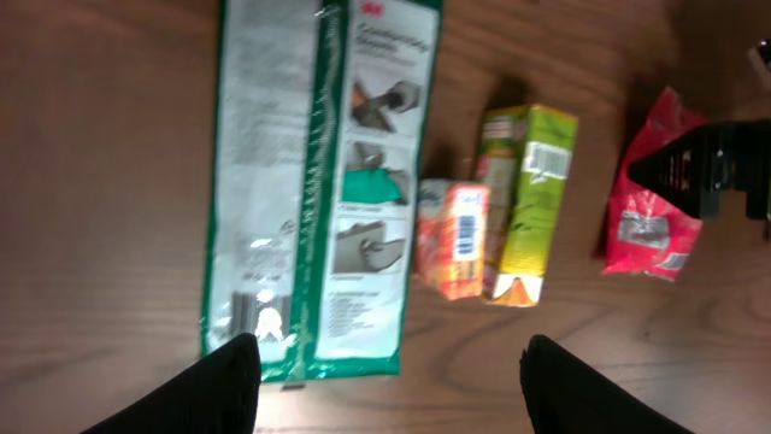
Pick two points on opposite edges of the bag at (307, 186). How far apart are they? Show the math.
True size ~ 12.9 cm
Endpoints: (214, 180), (415, 194)
Size in pixels = sqrt((415 - 214)**2 + (194 - 180)**2) = 201 px
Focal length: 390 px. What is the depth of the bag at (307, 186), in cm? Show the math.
Distance = focal length * true size / size in pixels = 390 * 12.9 / 201 = 25.0 cm
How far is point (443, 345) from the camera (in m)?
0.32
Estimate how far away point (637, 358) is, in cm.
40.4
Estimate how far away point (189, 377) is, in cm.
6.9
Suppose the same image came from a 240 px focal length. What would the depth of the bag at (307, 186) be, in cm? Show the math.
Distance = focal length * true size / size in pixels = 240 * 12.9 / 201 = 15.4 cm
